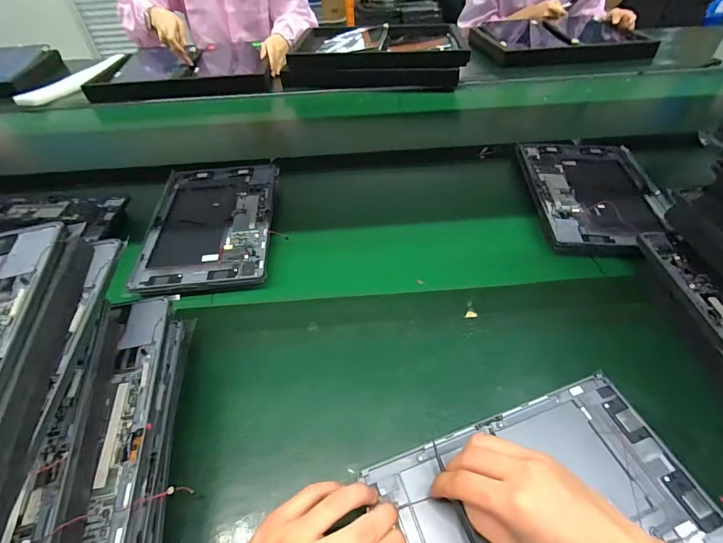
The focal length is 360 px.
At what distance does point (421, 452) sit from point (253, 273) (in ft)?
0.897

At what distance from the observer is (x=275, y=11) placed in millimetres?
1113

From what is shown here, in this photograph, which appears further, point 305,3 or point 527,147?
point 305,3

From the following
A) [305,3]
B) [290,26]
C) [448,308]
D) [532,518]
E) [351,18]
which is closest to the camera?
[532,518]

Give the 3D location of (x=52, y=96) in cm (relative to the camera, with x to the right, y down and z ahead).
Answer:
(-76.6, -43.4, 90.1)

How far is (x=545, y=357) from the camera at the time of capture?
393 millimetres

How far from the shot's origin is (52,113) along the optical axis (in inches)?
37.49

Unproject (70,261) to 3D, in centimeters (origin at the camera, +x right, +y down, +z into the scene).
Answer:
(-21.5, -0.7, 26.8)

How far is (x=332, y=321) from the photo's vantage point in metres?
0.420

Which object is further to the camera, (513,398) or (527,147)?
(527,147)

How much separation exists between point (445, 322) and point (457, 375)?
6.3cm

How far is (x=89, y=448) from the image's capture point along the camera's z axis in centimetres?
24.9

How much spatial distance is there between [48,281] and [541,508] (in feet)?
1.163

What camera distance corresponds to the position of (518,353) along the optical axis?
1.292 feet

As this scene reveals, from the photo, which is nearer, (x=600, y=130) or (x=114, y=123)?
(x=114, y=123)

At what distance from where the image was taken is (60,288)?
253 millimetres

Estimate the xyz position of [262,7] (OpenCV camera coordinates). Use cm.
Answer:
(-29.9, -80.2, 110.2)

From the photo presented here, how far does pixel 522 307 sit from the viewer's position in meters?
0.440

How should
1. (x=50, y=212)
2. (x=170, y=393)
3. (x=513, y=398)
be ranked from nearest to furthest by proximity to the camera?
(x=170, y=393) → (x=513, y=398) → (x=50, y=212)

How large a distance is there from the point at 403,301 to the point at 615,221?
31.5cm

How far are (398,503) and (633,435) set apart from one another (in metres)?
0.217

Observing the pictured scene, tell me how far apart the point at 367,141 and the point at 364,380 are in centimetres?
102.6

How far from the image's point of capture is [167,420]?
29.4 centimetres
